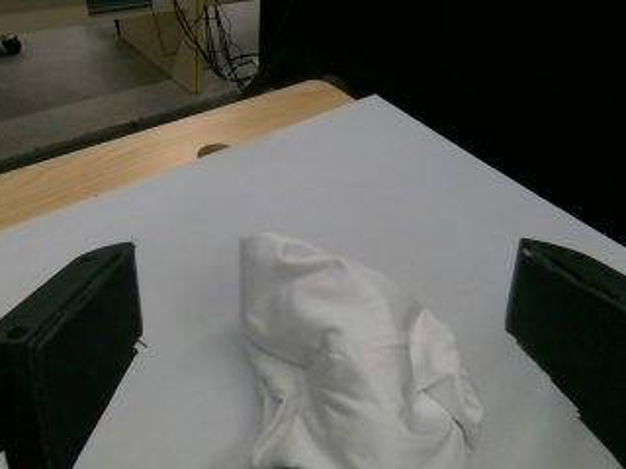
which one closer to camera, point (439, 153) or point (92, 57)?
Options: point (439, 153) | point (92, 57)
point (439, 153)
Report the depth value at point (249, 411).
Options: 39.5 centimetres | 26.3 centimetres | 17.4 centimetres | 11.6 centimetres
26.3 centimetres
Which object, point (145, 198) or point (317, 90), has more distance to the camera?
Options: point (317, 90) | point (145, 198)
point (317, 90)
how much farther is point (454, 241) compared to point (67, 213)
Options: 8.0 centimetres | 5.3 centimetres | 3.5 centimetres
8.0 centimetres
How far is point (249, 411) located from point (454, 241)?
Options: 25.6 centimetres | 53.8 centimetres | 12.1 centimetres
25.6 centimetres
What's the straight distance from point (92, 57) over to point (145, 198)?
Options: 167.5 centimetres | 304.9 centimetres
167.5 centimetres
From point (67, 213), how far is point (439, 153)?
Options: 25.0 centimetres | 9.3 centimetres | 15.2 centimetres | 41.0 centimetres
41.0 centimetres
